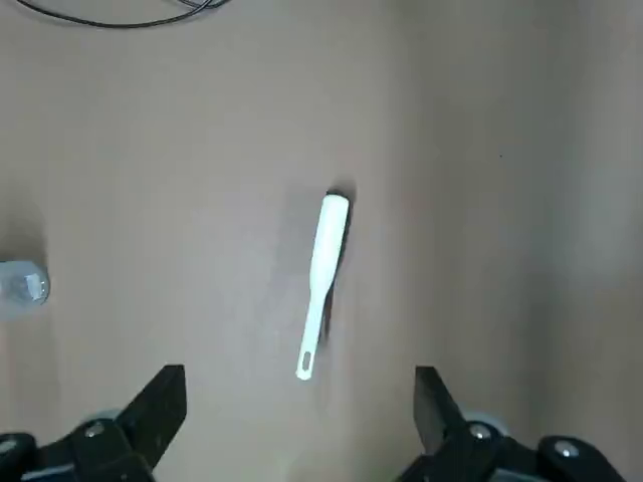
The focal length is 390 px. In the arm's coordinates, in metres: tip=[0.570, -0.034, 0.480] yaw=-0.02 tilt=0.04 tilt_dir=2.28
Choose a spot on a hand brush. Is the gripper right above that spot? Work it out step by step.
Hand brush: at (324, 281)
Where the gripper would land: (330, 251)
Error right in the image ≈ -0.010 m
Error up in the image ≈ -0.046 m
Image right, in the arm's axes = (cos(yaw), sin(yaw)) = (cos(-0.02), sin(-0.02)) = (1.000, -0.020)
Image up, in the arm's axes = (-sin(yaw), cos(yaw)) = (0.020, 1.000)
Move = error right × image right + error up × image up = -0.010 × (1.000, -0.020) + (-0.046) × (0.020, 1.000) = (-0.011, -0.046) m
Goal = tip + move = (0.570, -0.034) + (-0.011, -0.046) = (0.559, -0.080) m
Distance to move = √((-0.011)² + (-0.046)²) = 0.047 m
Lined up (within 0.02 m)? 0.047 ≥ 0.02, so no
